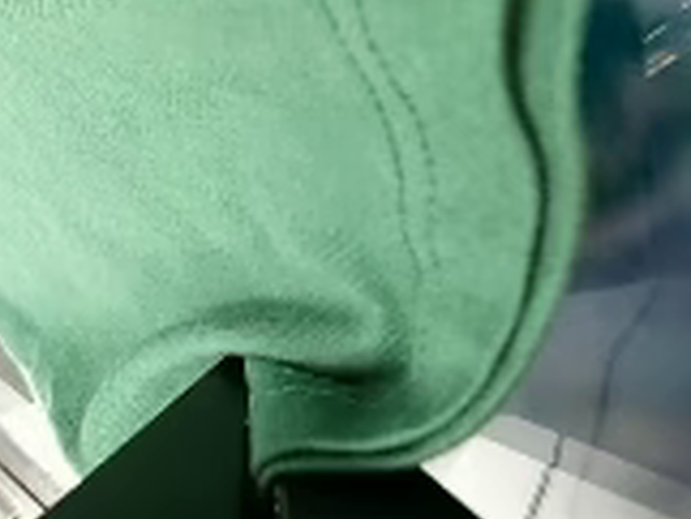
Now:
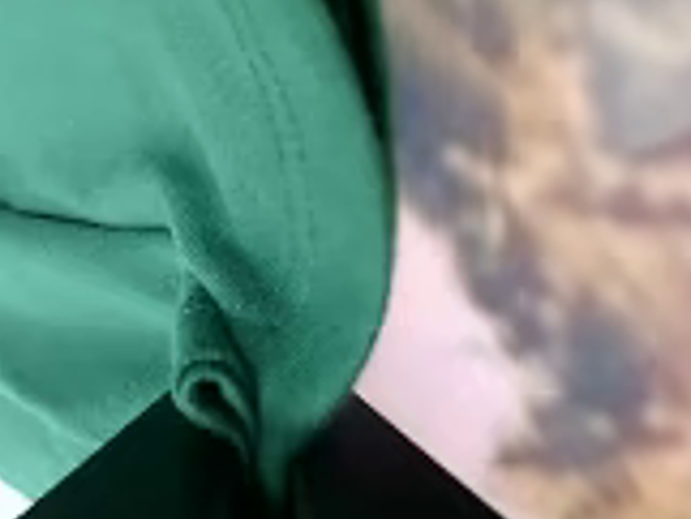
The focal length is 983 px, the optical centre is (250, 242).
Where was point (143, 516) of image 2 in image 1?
on the gripper
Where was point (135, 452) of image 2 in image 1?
on the gripper
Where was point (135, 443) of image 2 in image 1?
on the gripper
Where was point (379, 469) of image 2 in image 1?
on the gripper
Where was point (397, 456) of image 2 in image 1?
on the gripper
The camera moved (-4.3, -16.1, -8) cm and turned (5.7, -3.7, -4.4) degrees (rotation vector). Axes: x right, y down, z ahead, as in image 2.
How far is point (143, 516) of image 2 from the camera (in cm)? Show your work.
Match in image 1: it moves with the camera, so can't triangulate
Estimated depth ≈ 12.8 cm
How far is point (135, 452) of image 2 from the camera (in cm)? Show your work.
Match in image 1: it moves with the camera, so can't triangulate
Estimated depth ≈ 14.4 cm
